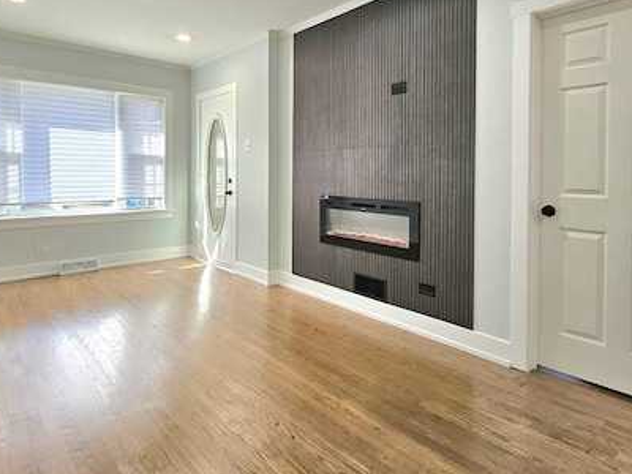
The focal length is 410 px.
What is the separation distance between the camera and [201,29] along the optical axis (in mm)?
3741

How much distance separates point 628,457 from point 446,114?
77.1 inches

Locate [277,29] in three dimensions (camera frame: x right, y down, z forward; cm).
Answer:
(-38, -205, 380)

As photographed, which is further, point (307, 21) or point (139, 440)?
point (307, 21)

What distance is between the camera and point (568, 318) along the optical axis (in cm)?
242

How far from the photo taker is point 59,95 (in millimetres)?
4259

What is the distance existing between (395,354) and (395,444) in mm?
900

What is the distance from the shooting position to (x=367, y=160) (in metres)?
3.31

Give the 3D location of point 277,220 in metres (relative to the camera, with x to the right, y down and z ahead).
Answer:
(-0.40, -0.20, 4.21)

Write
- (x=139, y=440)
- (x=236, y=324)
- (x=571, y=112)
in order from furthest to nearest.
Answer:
(x=236, y=324) → (x=571, y=112) → (x=139, y=440)

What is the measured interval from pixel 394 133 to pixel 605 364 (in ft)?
6.13

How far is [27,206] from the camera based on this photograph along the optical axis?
4261mm

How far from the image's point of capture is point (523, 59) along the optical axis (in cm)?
229

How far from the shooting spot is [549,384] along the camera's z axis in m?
2.39

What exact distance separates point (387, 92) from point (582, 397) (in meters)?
2.22

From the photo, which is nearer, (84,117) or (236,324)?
(236,324)

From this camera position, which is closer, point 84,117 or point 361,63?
point 361,63

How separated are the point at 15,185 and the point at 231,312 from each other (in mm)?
2737

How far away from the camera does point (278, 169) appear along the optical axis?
417cm

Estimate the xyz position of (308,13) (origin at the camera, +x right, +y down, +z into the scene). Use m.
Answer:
(-0.06, -1.99, 3.43)

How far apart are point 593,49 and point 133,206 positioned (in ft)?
15.8

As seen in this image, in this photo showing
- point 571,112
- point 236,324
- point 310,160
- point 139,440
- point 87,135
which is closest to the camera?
point 139,440

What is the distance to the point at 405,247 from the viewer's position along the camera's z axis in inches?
123
